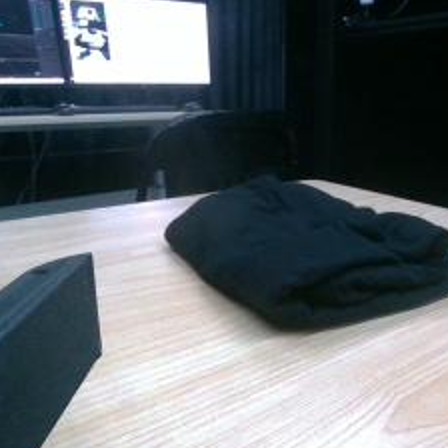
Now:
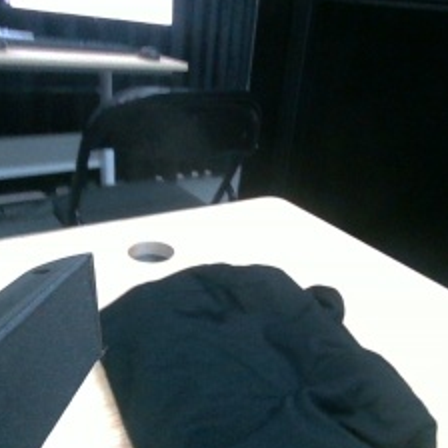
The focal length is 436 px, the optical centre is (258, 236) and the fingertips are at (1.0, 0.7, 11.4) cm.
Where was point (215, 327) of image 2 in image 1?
[267, 215]
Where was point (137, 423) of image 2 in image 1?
[209, 260]
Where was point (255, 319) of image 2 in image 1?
[300, 215]
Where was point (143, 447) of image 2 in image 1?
[215, 270]
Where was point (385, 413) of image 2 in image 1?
[408, 234]
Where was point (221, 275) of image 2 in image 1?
[269, 184]
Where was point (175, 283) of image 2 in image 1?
[232, 191]
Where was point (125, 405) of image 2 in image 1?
[198, 259]
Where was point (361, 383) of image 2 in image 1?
[388, 218]
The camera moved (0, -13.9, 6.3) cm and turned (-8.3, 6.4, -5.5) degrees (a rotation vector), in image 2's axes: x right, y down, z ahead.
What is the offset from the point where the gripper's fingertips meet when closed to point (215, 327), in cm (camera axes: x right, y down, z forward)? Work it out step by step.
Same point in image 1: (267, 215)
Lens distortion: small
With the camera's turn undone = (267, 215) rotated by (8.3, -6.4, 5.5) degrees = (223, 149)
Parallax in y = 149 - 327 = -178 px
Pixels from centre = 149 - 236 = -87 px
Depth = (focal length * move down - pixels from centre * move ahead) / parallax = (436 * (-13.9) - (-87) * 6.3) / (-178) = (-6060.4 - (-548.1)) / (-178) = -5512.3 / (-178) = 31.0 cm
Right of the camera = (x - centre x) * depth / focal length = (215 - 258) * 31.0 / 436 = -3.1 cm
Down from the camera = (y - centre y) * depth / focal length = (327 - 236) * 31.0 / 436 = 6.5 cm
From the fingertips = (right, down, depth) - fingertips = (-3.1, 6.5, 31.0) - (1.0, 0.7, 11.4) = (-4.1, 5.8, 19.6) cm
If I closed now, would that point be between the fingertips? no
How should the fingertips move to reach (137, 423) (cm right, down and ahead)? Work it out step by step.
Same point in image 1: (209, 260)
Lens distortion: small
With the camera's turn undone = (209, 260) rotated by (8.3, -6.4, 5.5) degrees = (160, 189)
Parallax in y = 189 - 423 = -234 px
Pixels from centre = 189 - 236 = -47 px
Depth = (focal length * move down - pixels from centre * move ahead) / parallax = (436 * (-13.9) - (-47) * 6.3) / (-234) = (-6060.4 - (-296.1)) / (-234) = -5764.3 / (-234) = 24.6 cm
Right of the camera = (x - centre x) * depth / focal length = (137 - 258) * 24.6 / 436 = -6.8 cm
Down from the camera = (y - centre y) * depth / focal length = (423 - 236) * 24.6 / 436 = 10.6 cm
From the fingertips = (right, down, depth) - fingertips = (-6.8, 10.6, 24.6) - (1.0, 0.7, 11.4) = (-7.8, 9.9, 13.2) cm
If I closed now, would that point be between the fingertips? no
